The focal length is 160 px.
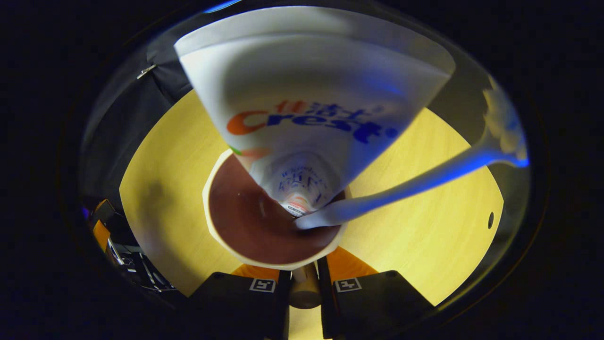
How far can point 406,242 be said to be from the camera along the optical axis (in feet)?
0.499

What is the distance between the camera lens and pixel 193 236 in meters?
0.178

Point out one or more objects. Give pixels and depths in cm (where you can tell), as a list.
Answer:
- white toothpaste tube [311,108]
- cup [231,240]: 6.4 cm
- white toothbrush [415,182]
- handle [304,289]

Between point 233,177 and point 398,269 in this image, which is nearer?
point 233,177

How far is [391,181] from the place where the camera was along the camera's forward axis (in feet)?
0.602

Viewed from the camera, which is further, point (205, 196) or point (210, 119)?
point (210, 119)

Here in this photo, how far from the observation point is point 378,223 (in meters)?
0.168

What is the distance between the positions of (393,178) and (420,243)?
123 millimetres

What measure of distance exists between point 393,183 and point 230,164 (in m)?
0.198

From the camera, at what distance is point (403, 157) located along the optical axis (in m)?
0.193

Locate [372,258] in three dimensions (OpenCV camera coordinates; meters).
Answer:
(0.089, 0.123, 0.152)

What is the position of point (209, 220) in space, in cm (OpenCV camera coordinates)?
(-4.6, 2.6, 6.1)

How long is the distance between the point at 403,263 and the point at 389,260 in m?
0.028

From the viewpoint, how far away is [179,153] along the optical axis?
0.775 ft

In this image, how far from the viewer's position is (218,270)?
6.23 inches

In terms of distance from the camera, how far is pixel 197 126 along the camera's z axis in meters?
0.256

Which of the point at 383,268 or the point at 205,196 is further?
the point at 383,268

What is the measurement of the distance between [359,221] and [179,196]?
297 millimetres
